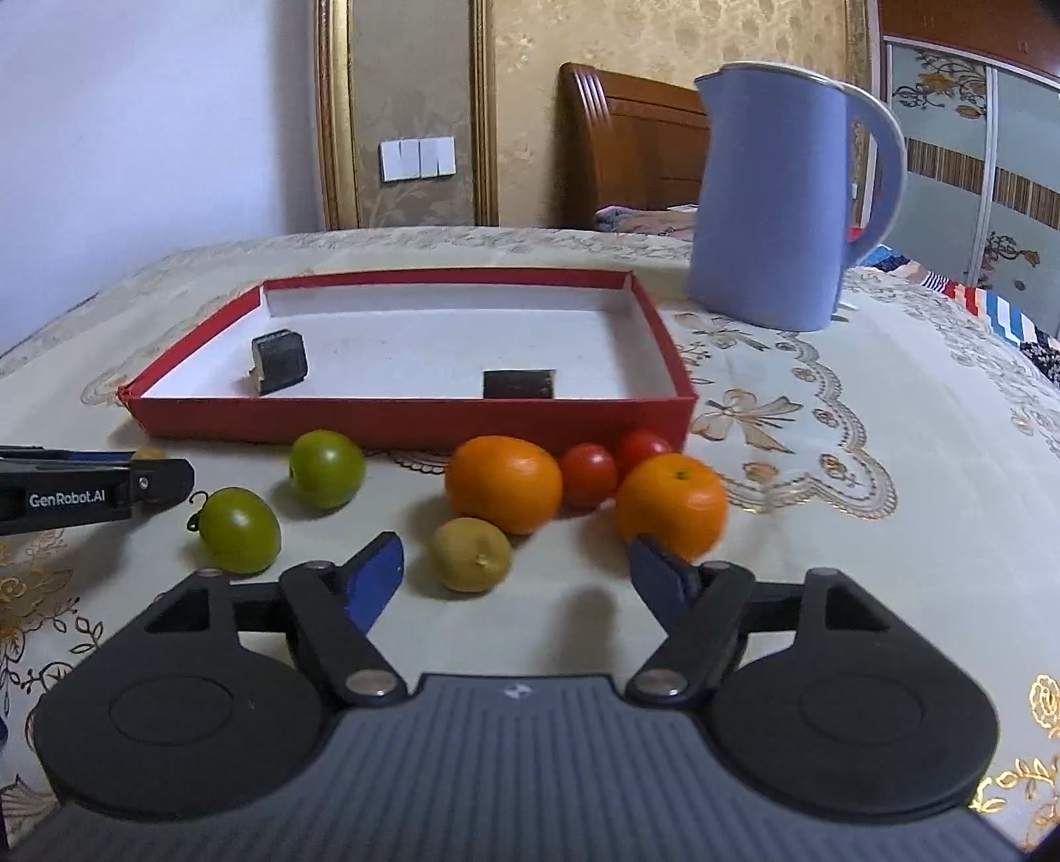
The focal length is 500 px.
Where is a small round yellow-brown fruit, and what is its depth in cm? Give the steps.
Position in the image: (472, 552)
Endpoints: (433, 554), (511, 554)
Apparent span = 511 - 433 = 78 px
Actual span: about 2.7 cm
Depth = focal length * actual span / apparent span = 500 * 2.7 / 78 = 17.3 cm
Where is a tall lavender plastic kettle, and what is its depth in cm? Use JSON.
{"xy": [770, 246], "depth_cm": 35.8}
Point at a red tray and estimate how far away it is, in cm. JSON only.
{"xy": [399, 345], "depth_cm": 34.0}
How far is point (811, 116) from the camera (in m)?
0.293
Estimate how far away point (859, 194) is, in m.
2.175
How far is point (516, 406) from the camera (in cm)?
21.7
